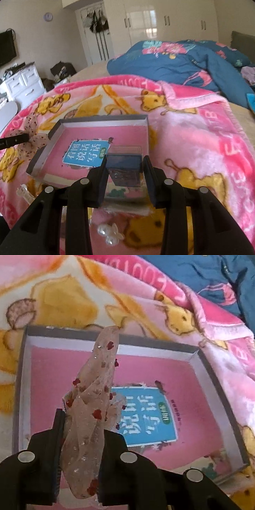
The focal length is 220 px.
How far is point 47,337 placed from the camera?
0.882ft

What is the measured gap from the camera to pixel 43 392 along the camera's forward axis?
243mm

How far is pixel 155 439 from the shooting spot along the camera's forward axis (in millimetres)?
271

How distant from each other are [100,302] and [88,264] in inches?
4.49

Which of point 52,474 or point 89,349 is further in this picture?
point 89,349

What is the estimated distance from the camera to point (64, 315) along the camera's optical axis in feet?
1.097

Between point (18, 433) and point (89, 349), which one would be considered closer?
point (18, 433)

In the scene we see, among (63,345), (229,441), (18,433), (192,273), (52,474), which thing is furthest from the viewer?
(192,273)

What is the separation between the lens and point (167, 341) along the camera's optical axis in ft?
1.150

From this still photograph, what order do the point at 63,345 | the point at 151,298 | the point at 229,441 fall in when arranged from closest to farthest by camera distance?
the point at 63,345, the point at 229,441, the point at 151,298

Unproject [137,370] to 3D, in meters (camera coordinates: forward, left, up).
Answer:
(0.331, -0.016, 0.019)

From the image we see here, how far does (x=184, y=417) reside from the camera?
0.314 metres

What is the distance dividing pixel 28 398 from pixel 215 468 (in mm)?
278

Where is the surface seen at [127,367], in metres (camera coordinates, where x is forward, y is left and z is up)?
(0.325, 0.000, 0.023)

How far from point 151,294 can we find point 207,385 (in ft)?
0.807

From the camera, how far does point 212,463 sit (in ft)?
0.949

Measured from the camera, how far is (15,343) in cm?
26.2

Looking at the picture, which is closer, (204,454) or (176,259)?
(204,454)

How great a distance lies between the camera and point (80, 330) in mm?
281

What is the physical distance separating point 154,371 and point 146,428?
105mm

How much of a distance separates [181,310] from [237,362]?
0.191 m

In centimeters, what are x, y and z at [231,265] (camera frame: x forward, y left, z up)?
(53.4, -34.0, 33.7)

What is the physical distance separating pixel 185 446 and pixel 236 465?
0.099 meters
